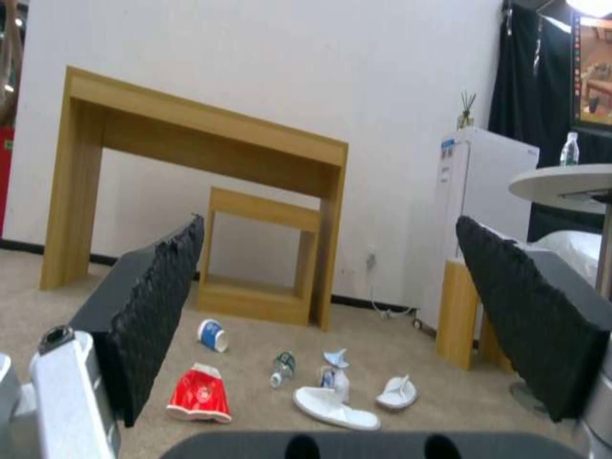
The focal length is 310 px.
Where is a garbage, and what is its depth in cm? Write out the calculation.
Location: (211, 333)
Opposite edges: (200, 325), (227, 345)
Span in pixels = √((227 − 200)² + (345 − 325)²) = 34 px
Actual span ≈ 13.3 cm
Depth = focal length × actual span ÷ span in pixels = 310 × 13.3 ÷ 34 = 121.3 cm
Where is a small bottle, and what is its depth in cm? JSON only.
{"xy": [285, 361], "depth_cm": 112.9}
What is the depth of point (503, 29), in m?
2.67
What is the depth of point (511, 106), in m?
2.67
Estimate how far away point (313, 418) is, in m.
0.92
